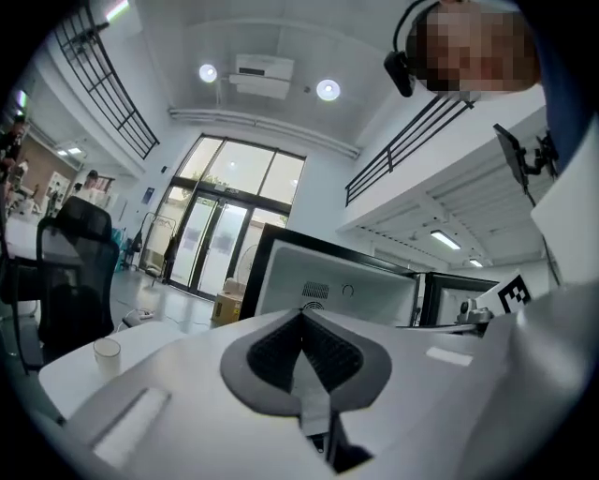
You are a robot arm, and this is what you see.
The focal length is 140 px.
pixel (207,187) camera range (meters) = 2.98
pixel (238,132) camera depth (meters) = 3.16
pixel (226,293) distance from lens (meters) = 2.19
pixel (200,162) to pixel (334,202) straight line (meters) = 3.67
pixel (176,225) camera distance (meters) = 2.67
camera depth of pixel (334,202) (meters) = 3.25
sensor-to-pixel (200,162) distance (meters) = 3.03
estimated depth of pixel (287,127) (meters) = 3.02
